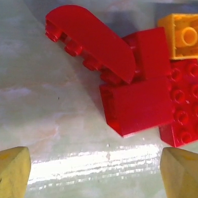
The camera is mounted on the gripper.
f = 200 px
How far away from the fingertips is the red legos at [139, 105]?
Answer: 45 mm.
Quick one: lateral offset from the jaws to the yellow-orange legos at [197, 37]?
Answer: Right by 76 mm.
